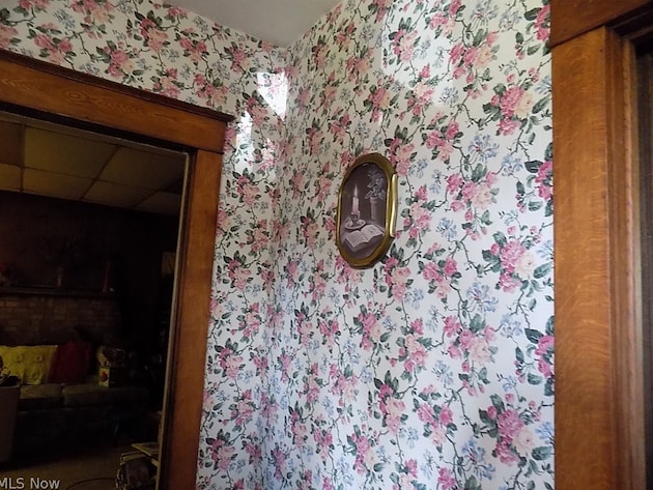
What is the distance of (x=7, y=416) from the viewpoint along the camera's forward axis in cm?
342

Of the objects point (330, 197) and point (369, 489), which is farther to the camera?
point (330, 197)

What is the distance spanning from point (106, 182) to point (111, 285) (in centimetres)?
158

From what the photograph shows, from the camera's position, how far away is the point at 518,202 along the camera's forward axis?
3.17 feet

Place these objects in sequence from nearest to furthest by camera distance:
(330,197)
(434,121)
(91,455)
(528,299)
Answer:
(528,299)
(434,121)
(330,197)
(91,455)

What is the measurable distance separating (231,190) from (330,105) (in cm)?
53

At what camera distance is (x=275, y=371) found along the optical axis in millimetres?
1756

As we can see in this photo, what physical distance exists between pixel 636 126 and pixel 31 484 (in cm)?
402

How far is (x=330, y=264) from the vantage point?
1544 mm

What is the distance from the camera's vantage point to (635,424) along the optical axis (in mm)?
783

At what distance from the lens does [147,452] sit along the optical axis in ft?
8.76

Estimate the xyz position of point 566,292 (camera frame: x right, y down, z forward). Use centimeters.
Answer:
(46, 9, 85)

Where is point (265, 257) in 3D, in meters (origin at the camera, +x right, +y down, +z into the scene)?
(-0.26, 0.05, 1.88)

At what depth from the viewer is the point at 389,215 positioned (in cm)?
129

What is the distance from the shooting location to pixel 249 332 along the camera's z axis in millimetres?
1806

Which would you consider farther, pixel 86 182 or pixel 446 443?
pixel 86 182

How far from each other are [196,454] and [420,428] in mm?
931

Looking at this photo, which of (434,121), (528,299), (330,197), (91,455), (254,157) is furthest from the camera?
(91,455)

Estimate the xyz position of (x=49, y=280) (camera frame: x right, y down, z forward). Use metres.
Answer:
(-3.09, 0.39, 4.87)

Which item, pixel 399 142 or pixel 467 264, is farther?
pixel 399 142

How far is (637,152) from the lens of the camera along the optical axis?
857 millimetres

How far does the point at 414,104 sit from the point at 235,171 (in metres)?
0.85

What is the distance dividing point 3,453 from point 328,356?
335 centimetres
